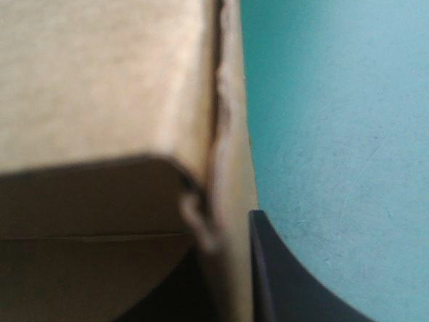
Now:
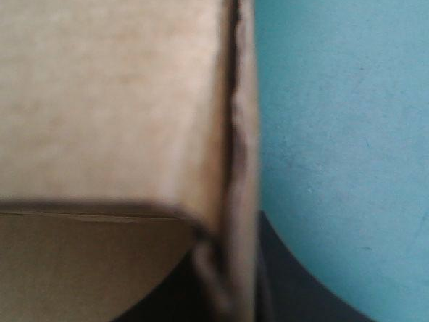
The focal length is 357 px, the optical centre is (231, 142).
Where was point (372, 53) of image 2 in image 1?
[386, 123]
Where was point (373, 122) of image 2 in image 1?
[393, 191]
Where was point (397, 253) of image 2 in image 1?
out of view
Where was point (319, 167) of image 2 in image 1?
[338, 236]
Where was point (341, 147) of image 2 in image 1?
[360, 216]
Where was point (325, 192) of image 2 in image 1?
[345, 266]
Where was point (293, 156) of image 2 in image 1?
[308, 223]
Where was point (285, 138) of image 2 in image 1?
[299, 204]
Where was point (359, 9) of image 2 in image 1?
[368, 83]
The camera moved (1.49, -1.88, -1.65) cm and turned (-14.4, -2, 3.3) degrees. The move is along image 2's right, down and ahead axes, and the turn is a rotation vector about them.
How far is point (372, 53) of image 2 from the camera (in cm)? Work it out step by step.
Match in image 1: (386, 123)
Lens distortion: small
Corrected for the turn = (386, 123) rotated by (14.4, 2, -3.3) degrees = (405, 19)
Shift in y = 19 - 53 = -34 px
Pixels from centre = 19 - 142 = -123 px
Depth = (focal length · move down - pixels from centre · move ahead) / shift = (357 · (-1.88) - (-123) · (-1.65)) / (-34) = (-671.16 - 202.95) / (-34) = -874.11 / (-34) = 25.7 cm
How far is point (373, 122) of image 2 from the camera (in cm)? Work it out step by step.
Match in image 1: (393, 191)
Lens distortion: small
Corrected for the turn = (393, 191) rotated by (14.4, 2, -3.3) degrees = (408, 91)
Shift in x = 408 - 373 = 35 px
Pixels from centre = 408 - 231 = 177 px
Depth = (focal length · move right - pixels from centre · move ahead) / shift = (357 · 1.49 - 177 · (-1.65)) / 35 = (531.93 - (-292.05)) / 35 = 823.98 / 35 = 23.5 cm
